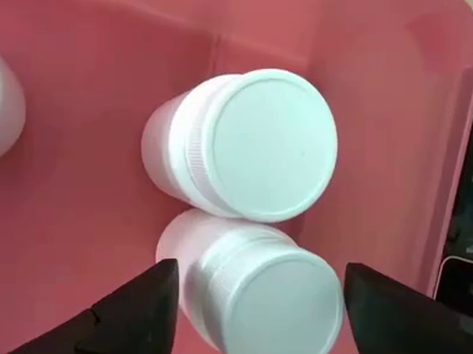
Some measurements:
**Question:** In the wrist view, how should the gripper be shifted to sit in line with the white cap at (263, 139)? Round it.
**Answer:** left by 0cm; up by 4cm

